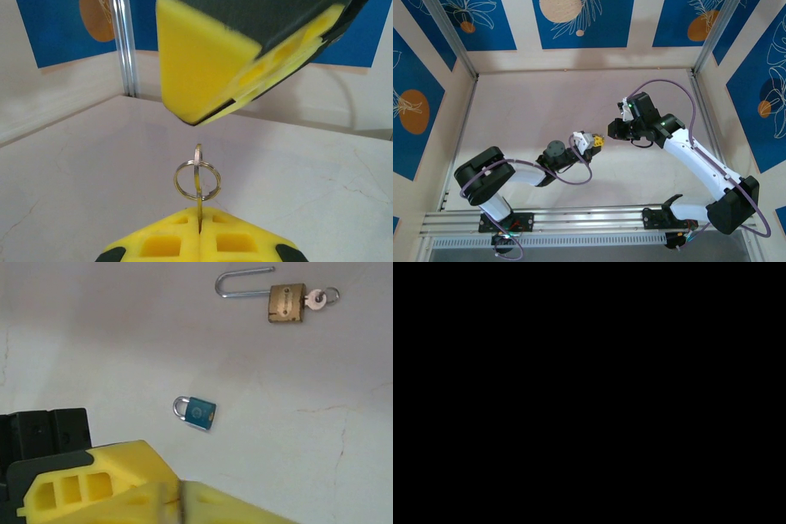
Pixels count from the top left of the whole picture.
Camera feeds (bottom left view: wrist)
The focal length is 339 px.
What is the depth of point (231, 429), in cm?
30.1
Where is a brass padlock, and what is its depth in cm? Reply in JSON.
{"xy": [286, 302], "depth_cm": 26.5}
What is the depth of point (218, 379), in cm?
30.9
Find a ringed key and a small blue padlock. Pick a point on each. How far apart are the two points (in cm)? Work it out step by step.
Ringed key: pixel (318, 299), depth ~ 25.8 cm
Small blue padlock: pixel (196, 413), depth ~ 31.0 cm
Offset in the image plane ~ 12.9 cm
Depth offset = 31.0 - 25.8 = 5.2 cm
Total distance = sqrt(offset in the image plane**2 + depth offset**2) = sqrt(12.9**2 + 5.2**2) = 13.9 cm
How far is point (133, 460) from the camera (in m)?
0.133
